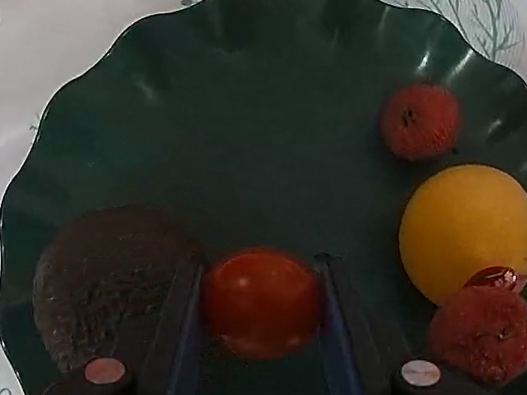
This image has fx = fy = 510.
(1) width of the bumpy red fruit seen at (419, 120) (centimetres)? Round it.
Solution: 3 cm wide.
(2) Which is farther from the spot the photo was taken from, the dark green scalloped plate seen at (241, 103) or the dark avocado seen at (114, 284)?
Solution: I think the dark green scalloped plate.
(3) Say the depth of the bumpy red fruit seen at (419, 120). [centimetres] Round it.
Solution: The bumpy red fruit seen at (419, 120) sits about 19 cm away.
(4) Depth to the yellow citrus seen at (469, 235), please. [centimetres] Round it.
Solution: About 16 cm.
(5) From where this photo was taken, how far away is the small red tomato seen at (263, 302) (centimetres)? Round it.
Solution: The camera is 11 cm from the small red tomato seen at (263, 302).
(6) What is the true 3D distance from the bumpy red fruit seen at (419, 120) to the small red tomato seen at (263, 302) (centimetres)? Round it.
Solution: 12 cm
